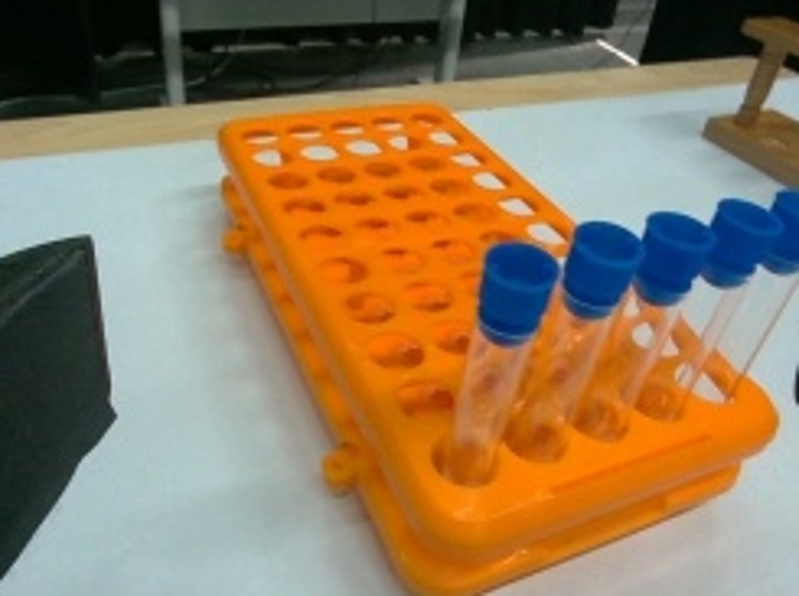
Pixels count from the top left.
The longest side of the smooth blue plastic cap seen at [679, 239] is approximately 2 cm.
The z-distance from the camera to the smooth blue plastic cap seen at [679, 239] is 17 cm.
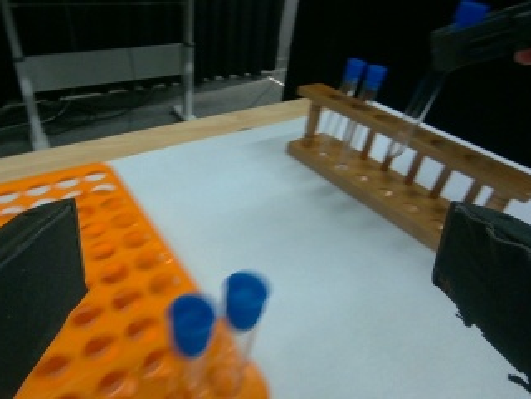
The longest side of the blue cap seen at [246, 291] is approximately 2 cm.
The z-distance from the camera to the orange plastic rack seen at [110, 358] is 18 cm.
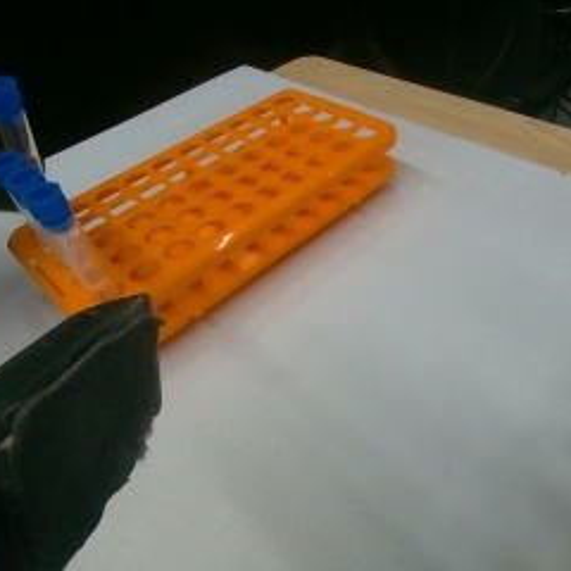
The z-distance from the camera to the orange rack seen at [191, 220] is 33 cm.
